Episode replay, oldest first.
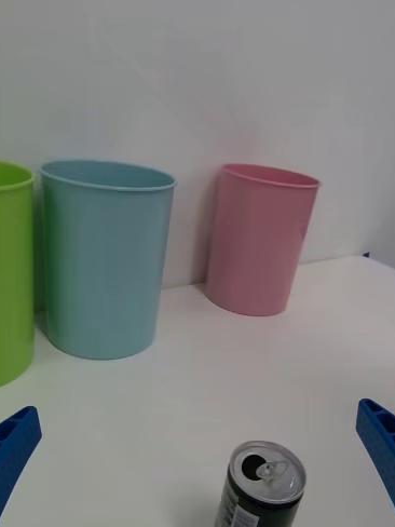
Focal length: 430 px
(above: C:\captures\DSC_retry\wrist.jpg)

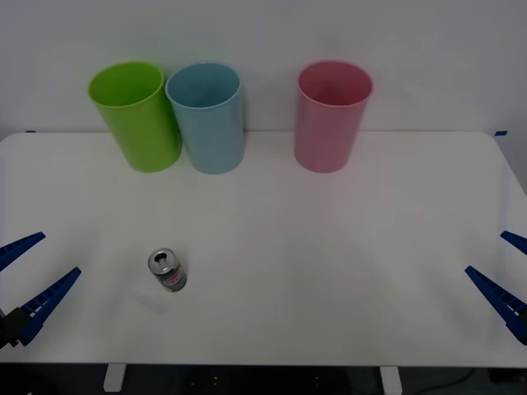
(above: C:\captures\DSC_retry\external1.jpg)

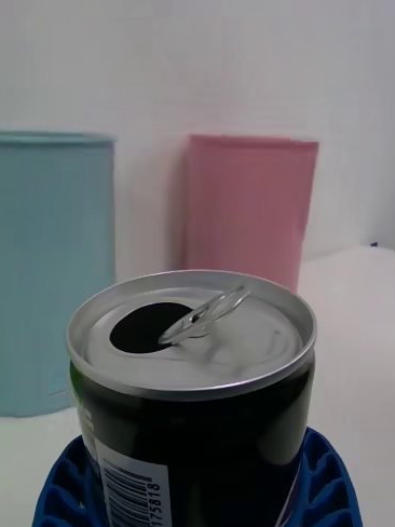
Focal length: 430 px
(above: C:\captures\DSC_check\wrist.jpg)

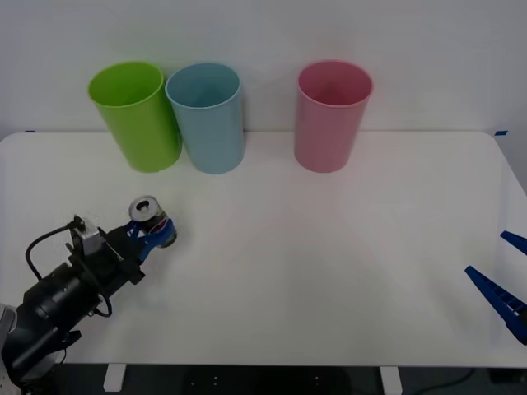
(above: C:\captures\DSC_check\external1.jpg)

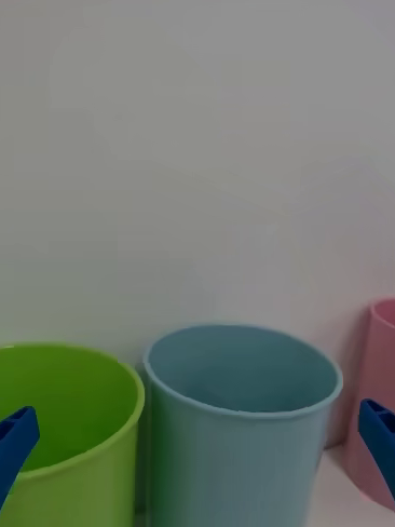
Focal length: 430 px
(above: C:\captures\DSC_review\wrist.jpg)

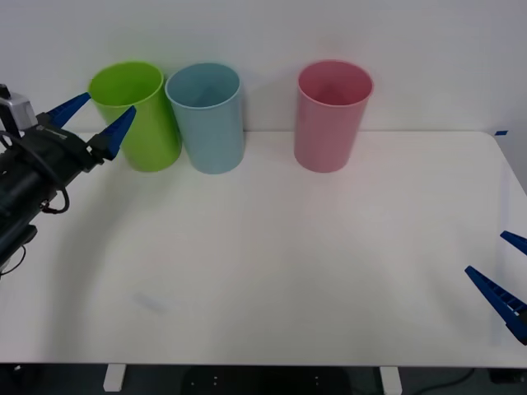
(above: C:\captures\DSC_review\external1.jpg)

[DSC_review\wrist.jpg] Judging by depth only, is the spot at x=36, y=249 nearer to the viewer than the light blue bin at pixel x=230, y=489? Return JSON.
{"result": false}

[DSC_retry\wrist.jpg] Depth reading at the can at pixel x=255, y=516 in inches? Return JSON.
{"result_in": 10.1}

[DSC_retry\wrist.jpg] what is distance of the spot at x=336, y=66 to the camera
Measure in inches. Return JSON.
{"result_in": 31.3}

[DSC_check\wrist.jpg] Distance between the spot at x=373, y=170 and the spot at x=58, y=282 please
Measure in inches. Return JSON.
{"result_in": 28.2}

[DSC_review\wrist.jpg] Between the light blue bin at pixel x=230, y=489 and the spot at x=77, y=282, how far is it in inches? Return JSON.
{"result_in": 8.3}

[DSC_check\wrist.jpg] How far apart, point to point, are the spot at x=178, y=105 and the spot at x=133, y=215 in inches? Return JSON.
{"result_in": 5.8}

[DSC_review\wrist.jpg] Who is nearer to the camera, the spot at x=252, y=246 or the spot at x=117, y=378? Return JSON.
{"result": "spot at x=117, y=378"}

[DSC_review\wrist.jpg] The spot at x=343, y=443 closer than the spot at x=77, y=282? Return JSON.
{"result": false}

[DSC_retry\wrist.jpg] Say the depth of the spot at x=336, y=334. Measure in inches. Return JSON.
{"result_in": 26.9}

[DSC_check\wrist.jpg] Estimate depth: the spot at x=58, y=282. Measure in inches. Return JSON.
{"result_in": 12.9}

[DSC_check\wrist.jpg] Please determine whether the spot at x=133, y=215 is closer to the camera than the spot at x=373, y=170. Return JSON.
{"result": true}

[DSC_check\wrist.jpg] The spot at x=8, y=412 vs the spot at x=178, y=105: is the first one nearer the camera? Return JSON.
{"result": true}

